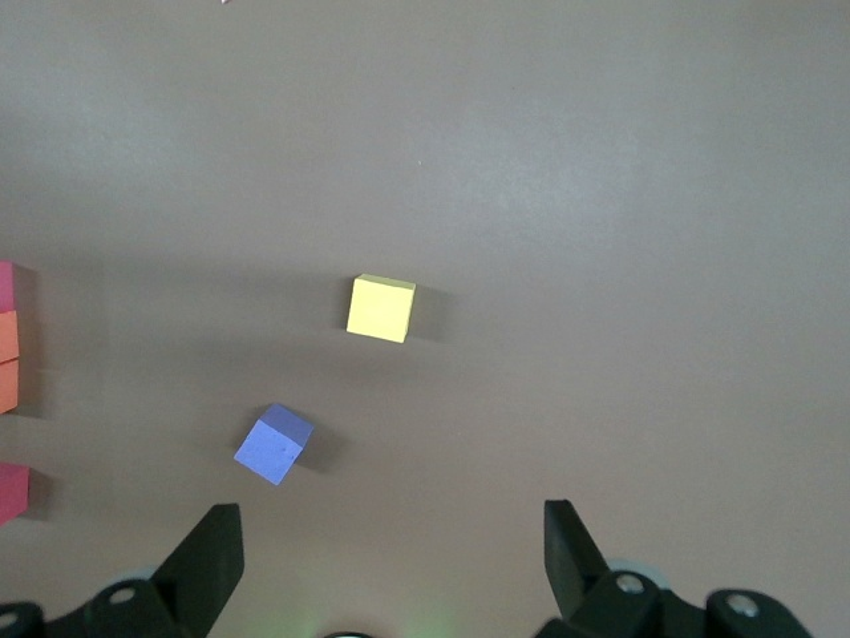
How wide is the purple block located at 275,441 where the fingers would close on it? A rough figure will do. It measures about 6 centimetres.
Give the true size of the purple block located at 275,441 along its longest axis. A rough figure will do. Estimated 8 centimetres.
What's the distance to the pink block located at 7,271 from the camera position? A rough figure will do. The camera is 61 centimetres from the pink block located at 7,271.
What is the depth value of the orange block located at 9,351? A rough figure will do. 62 centimetres, roughly.
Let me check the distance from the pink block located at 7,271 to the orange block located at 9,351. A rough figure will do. About 10 centimetres apart.
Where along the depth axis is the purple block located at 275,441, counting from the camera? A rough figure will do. About 58 centimetres from the camera.
